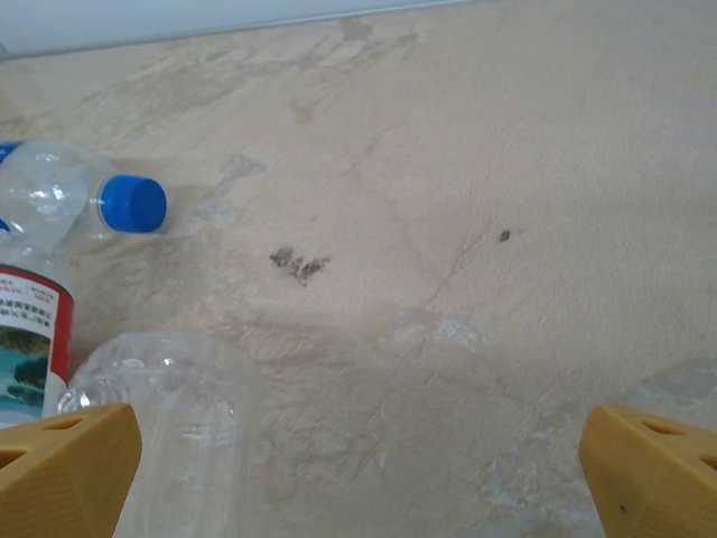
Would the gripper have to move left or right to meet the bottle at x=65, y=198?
left
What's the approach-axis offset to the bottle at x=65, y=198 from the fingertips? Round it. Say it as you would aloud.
six inches
